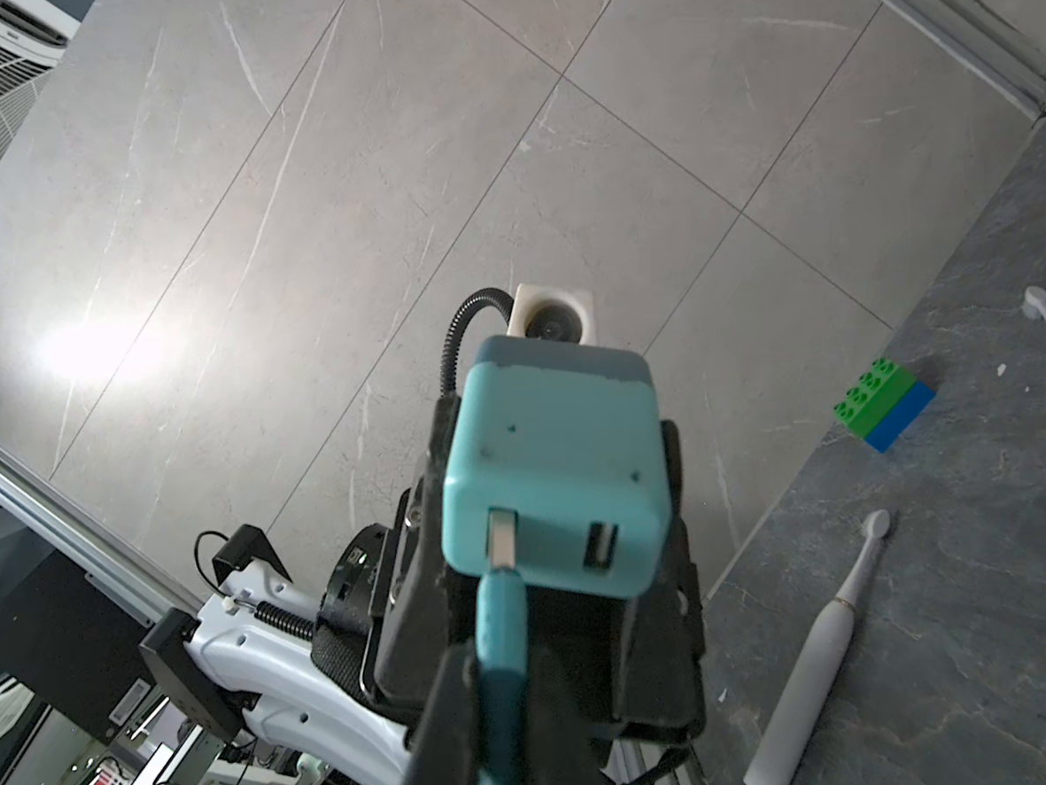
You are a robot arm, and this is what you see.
To fit around the teal adapter at (558, 426), the fingers should spread 4 centimeters.
The segment joining the toothbrush at (794, 718) and the teal adapter at (558, 426) has a length of 42 centimeters.
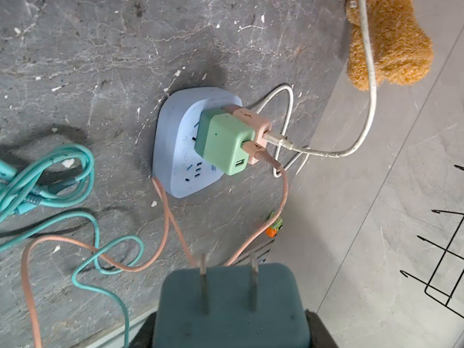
To fit around the green adapter at (224, 132), the fingers should spread 5 centimeters.
The segment joining the teal charger adapter at (230, 331) and the green adapter at (224, 132) has a length of 18 centimeters.
